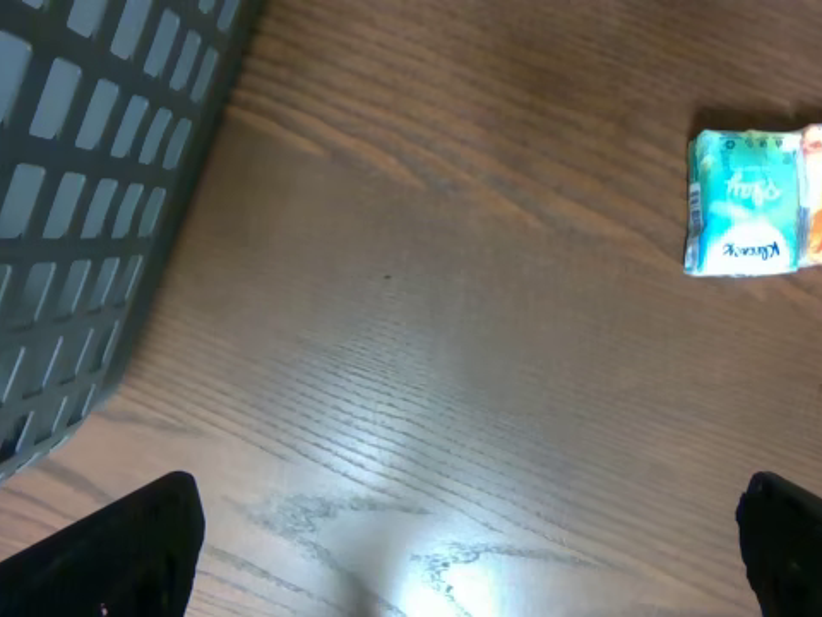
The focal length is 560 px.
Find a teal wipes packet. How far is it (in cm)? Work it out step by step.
Position in the image: (744, 163)
Opposite edges: (744, 132), (744, 275)
Size in the image = 275 − 132 = 143 px
Physical size ≈ 7.3 cm
Distance from the camera = focal length × physical size / size in the image = 560 × 7.3 / 143 = 28.6 cm
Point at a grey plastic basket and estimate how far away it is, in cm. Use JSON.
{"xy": [71, 88], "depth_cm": 18.4}
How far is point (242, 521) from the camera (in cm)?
34.3
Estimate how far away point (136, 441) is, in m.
0.34
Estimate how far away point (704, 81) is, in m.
0.31
